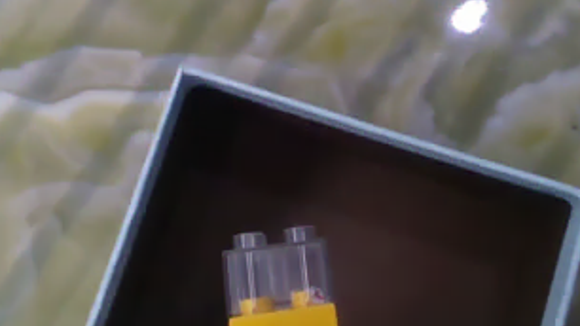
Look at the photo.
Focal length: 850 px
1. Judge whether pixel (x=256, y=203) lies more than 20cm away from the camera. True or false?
true
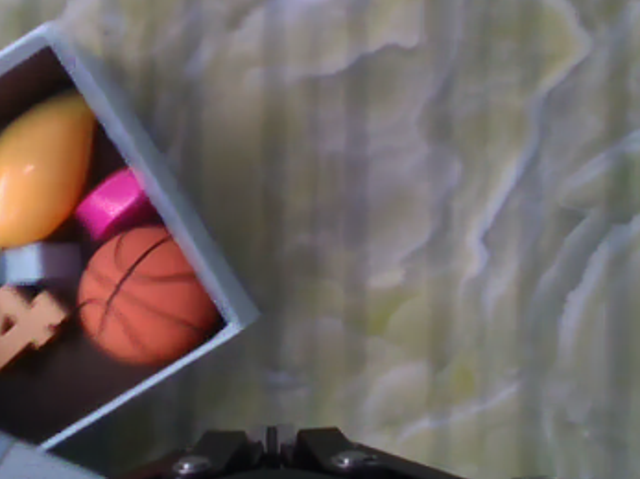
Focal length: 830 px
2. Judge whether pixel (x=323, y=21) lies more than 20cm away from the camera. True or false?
true
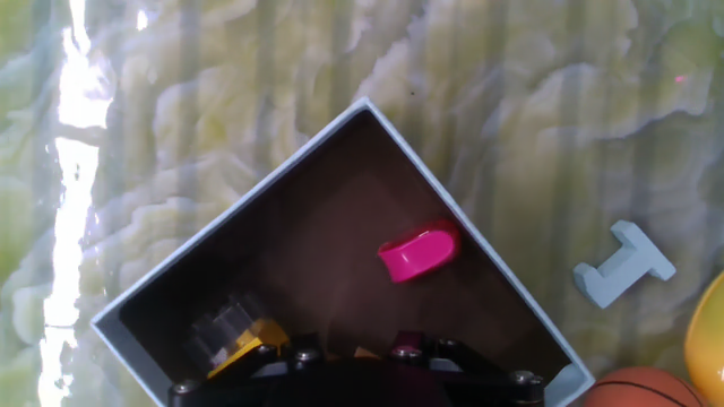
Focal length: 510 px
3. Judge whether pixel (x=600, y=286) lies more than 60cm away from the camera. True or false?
false
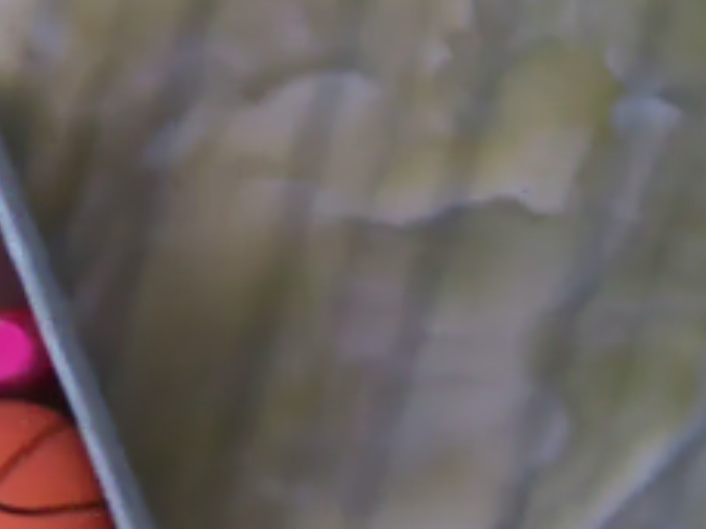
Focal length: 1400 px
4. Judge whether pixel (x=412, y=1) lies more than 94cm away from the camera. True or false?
false
